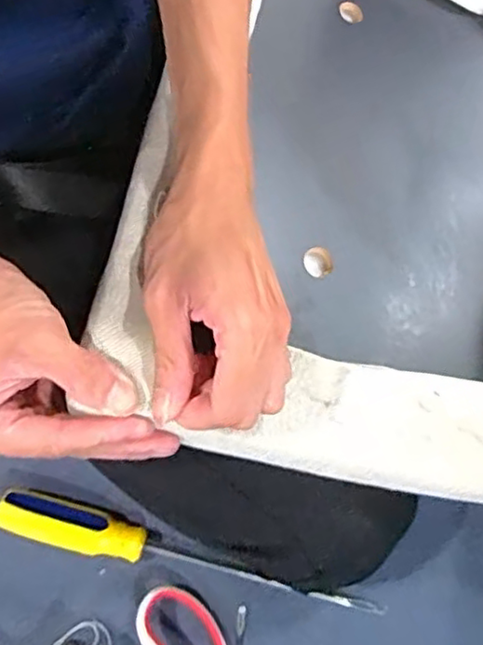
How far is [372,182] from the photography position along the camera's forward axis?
44.4 centimetres

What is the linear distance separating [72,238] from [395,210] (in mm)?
222

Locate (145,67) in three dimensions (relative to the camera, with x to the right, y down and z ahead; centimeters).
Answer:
(-6.8, -18.1, 42.8)

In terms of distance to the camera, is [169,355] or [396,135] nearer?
[169,355]

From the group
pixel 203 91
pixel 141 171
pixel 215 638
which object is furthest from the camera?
pixel 215 638

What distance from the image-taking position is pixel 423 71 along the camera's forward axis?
489 millimetres

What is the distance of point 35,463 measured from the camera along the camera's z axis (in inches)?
21.32

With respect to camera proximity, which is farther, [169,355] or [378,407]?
[378,407]

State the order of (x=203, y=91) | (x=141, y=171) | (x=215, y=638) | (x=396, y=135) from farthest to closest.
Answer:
(x=215, y=638), (x=396, y=135), (x=141, y=171), (x=203, y=91)

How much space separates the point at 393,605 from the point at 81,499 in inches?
9.93

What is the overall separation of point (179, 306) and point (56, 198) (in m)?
0.136

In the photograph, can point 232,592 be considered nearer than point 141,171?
No

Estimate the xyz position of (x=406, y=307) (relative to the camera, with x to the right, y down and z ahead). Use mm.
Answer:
(109, -12, 415)

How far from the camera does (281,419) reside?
0.366 meters

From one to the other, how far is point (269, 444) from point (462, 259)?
0.647ft

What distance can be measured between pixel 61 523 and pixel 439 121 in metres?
0.425

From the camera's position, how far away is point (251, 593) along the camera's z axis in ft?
1.731

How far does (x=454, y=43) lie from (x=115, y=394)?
398mm

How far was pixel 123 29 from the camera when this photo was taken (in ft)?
1.305

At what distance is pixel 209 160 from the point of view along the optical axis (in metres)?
0.325

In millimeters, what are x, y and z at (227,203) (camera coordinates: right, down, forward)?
(-7, -64, 327)

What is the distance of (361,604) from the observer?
1.692ft

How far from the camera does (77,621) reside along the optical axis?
1.732ft
